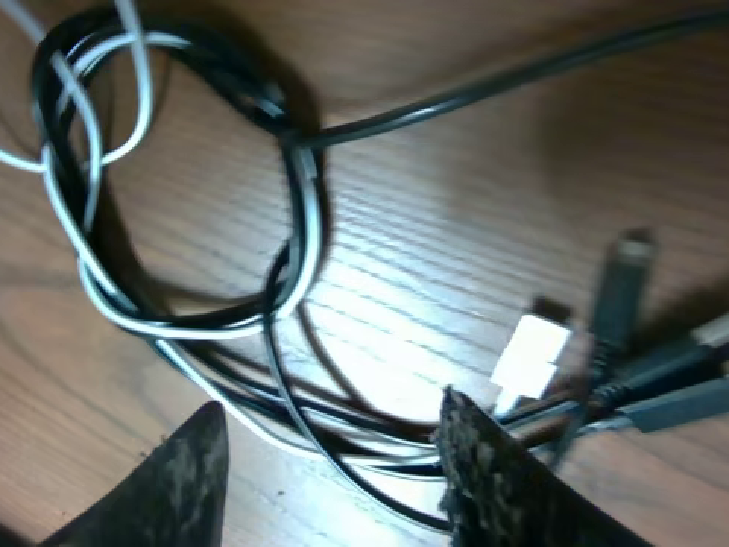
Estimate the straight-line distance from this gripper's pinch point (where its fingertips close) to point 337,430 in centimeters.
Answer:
9.2

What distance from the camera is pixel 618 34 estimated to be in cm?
12.3

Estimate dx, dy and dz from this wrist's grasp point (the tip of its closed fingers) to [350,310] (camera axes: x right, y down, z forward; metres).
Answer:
(0.003, -0.022, 0.073)

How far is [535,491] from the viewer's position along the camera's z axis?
65mm

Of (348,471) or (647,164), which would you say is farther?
(348,471)

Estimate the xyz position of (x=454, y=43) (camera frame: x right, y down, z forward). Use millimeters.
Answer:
(24, -62, 134)

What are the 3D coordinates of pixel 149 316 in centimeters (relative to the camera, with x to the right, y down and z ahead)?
(-8.4, 1.7, 18.6)

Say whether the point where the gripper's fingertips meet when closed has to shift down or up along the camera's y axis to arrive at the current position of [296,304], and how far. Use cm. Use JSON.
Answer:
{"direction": "up", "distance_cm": 2.4}

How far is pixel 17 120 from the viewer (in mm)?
185

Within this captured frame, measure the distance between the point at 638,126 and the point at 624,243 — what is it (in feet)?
0.10

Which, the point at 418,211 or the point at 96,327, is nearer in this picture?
the point at 418,211

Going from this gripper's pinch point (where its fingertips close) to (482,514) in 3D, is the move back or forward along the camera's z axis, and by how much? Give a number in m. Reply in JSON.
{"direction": "back", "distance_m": 0.021}

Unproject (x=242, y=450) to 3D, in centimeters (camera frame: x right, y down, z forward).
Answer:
(-5.1, 7.4, 20.2)

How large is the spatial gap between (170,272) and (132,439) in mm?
92

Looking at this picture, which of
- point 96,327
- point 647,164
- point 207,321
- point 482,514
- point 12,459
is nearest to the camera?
point 482,514

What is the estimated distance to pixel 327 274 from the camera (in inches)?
6.52

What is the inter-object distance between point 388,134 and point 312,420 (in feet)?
0.35

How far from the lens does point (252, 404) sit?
18.9 cm

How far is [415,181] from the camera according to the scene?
5.83 inches

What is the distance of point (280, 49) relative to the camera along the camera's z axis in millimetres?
147

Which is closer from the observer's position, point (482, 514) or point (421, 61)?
point (482, 514)

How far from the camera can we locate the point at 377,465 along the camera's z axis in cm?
18.3

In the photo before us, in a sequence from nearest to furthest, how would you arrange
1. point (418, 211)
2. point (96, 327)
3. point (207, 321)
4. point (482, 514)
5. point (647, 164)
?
point (482, 514)
point (647, 164)
point (418, 211)
point (207, 321)
point (96, 327)

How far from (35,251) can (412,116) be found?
17.4 centimetres

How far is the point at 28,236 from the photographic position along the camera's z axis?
202mm

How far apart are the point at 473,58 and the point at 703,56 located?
5.2 centimetres
